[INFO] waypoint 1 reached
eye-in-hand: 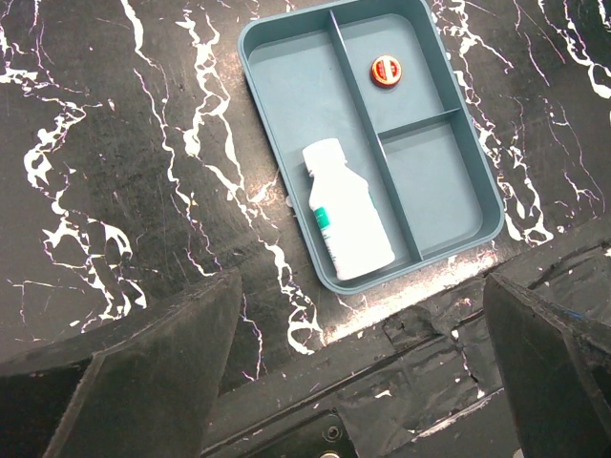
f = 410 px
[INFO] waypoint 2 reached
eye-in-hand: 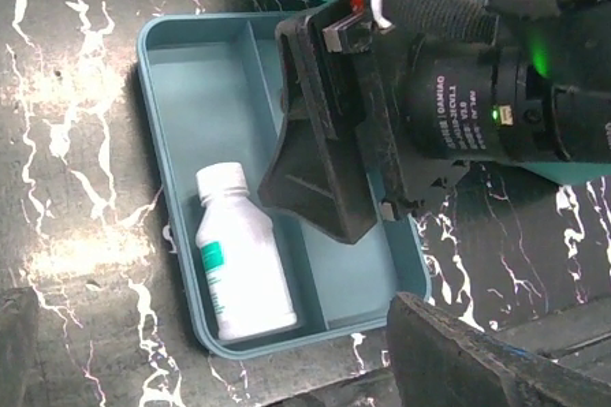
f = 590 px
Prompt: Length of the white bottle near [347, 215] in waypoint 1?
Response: Probably 0.100 m.

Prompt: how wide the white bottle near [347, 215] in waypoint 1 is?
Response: 0.043 m

